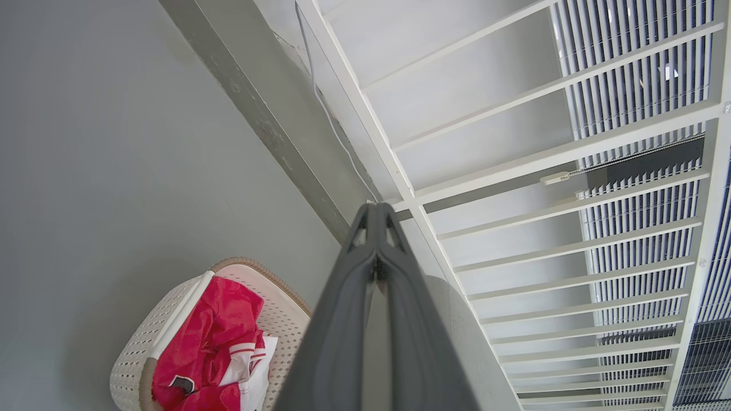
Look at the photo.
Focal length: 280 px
Is the point at <149, 359> farther from the camera than the point at <306, 172>, or is it the other way around?
the point at <306, 172>

What distance is there between the point at <201, 185> and the point at <305, 287>?
~0.358 meters

What depth does the camera see the point at <127, 234> at?
~0.414 meters

depth from camera for the point at <201, 185>
~0.550 meters

distance camera the point at <305, 287>
~0.725 meters

